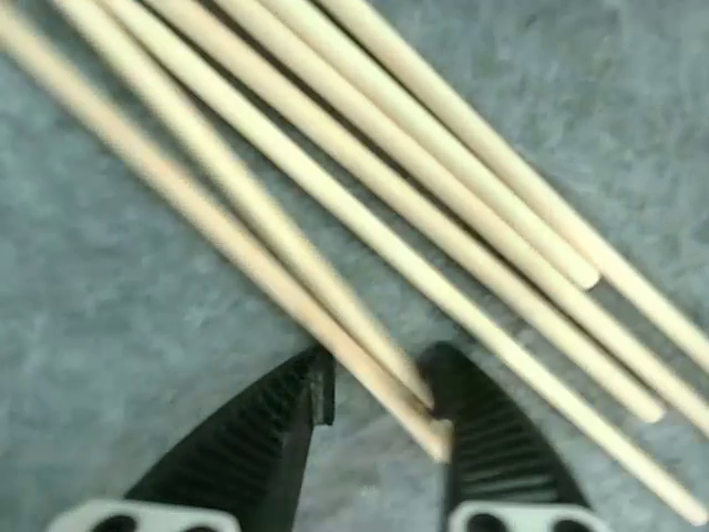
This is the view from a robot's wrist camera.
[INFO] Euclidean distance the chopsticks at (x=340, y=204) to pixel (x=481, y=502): 7.4 cm
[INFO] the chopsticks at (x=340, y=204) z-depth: 12.6 cm
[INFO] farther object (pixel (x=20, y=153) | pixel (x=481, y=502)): pixel (x=20, y=153)
